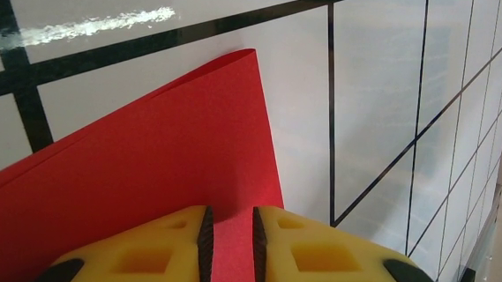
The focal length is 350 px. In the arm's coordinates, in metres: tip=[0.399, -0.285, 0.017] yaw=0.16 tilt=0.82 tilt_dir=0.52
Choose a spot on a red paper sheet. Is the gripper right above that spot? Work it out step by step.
Red paper sheet: pixel (191, 144)
Where the gripper would land: (220, 214)
Error right in the picture ≈ -0.009 m
Error up in the picture ≈ 0.024 m
Picture right, in the arm's axes = (cos(yaw), sin(yaw)) = (cos(0.16), sin(0.16)) = (0.987, 0.159)
Picture up, in the arm's axes = (-sin(yaw), cos(yaw)) = (-0.159, 0.987)
Move = error right * picture right + error up * picture up = -0.009 * (0.987, 0.159) + 0.024 * (-0.159, 0.987) = (-0.013, 0.022) m
Goal = tip + move = (0.399, -0.285) + (-0.013, 0.022) = (0.386, -0.263) m
Distance to move = sqrt((-0.013)^2 + 0.022^2) = 0.026 m
Lined up (within 0.02 m)? 0.026 >= 0.02, so no
